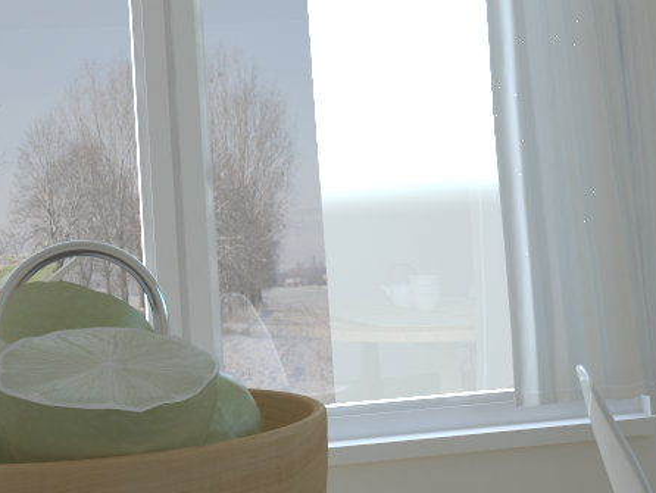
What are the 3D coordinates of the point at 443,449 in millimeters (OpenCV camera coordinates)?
(322, 567, 3810)

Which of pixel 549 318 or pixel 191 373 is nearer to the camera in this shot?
pixel 191 373

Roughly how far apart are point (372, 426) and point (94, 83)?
1276mm

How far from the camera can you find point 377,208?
391 centimetres

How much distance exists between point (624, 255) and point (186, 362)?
3479 millimetres

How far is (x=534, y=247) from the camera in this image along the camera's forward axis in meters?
3.84

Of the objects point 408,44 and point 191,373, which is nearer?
point 191,373

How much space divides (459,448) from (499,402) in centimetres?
23

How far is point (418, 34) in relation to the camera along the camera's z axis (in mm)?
3942

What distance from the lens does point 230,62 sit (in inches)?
149

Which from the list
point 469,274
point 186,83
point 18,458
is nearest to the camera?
point 18,458

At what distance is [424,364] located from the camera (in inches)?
155

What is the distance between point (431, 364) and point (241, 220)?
710mm

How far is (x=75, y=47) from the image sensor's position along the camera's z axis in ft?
12.1

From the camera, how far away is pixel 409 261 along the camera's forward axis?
12.9 feet

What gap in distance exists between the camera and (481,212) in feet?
13.1

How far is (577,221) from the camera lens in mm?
3853

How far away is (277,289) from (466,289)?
0.58m

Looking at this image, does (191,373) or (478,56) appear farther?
(478,56)

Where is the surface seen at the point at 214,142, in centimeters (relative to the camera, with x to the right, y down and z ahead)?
(-33, -30, 379)

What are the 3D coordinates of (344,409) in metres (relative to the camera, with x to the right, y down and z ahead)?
(0.05, 0.47, 3.87)

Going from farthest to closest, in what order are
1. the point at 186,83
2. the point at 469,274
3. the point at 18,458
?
the point at 469,274 → the point at 186,83 → the point at 18,458

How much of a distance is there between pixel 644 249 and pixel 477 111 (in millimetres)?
632
